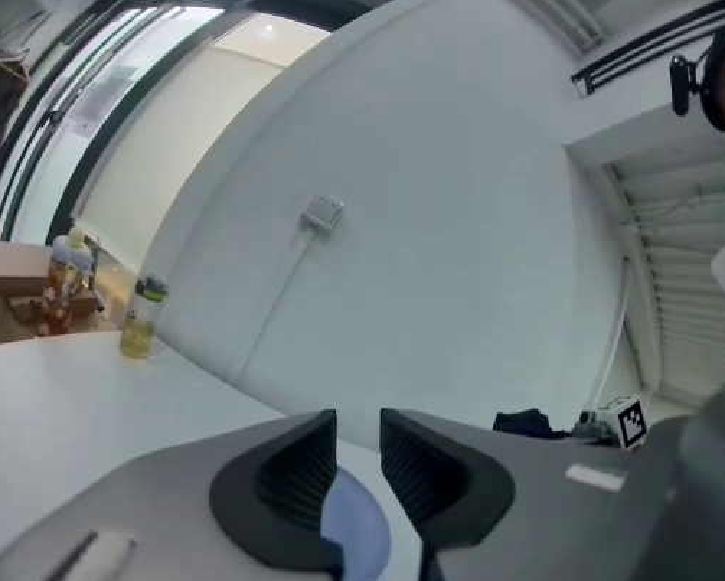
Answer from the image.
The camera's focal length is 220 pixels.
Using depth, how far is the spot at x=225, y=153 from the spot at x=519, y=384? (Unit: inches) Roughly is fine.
Just about 50 in.
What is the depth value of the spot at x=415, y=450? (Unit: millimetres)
Its depth is about 75 mm.
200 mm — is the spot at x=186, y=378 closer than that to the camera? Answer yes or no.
no
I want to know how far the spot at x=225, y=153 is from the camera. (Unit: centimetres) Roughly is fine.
Maybe 48 cm.
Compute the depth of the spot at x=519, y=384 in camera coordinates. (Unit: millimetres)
About 723 mm.
